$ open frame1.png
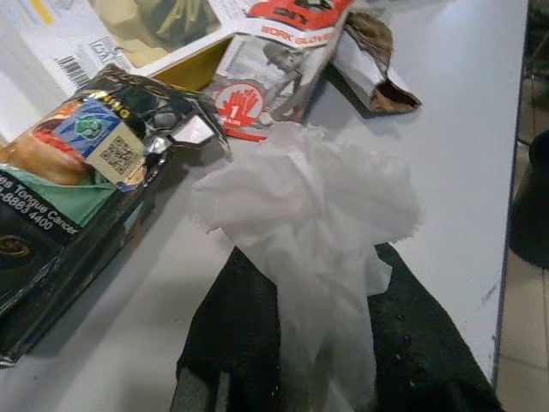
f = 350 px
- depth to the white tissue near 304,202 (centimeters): 7.1
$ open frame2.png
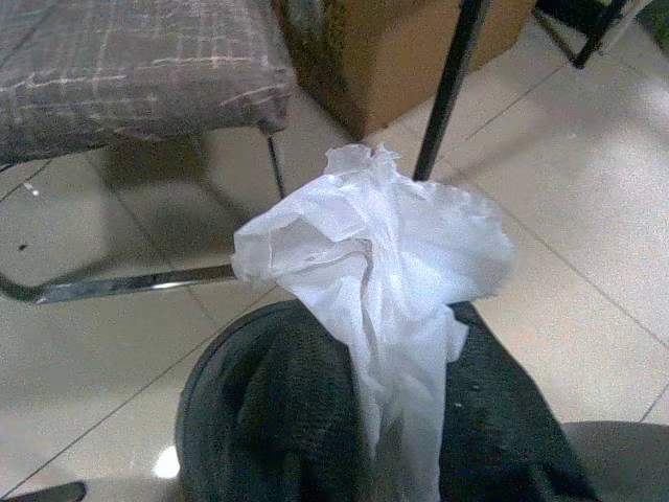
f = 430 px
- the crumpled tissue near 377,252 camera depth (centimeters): 7.3
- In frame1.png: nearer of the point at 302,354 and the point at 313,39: point at 302,354
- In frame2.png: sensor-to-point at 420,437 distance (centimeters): 6.2
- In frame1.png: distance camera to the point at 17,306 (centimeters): 10.3
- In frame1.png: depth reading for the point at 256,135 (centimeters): 16.4
